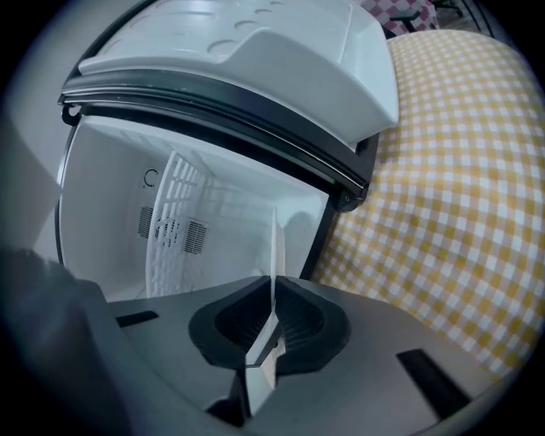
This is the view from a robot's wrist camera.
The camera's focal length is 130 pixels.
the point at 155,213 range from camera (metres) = 0.138
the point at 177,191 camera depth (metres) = 0.189
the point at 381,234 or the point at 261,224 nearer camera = point at 381,234
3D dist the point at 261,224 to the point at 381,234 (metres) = 0.291
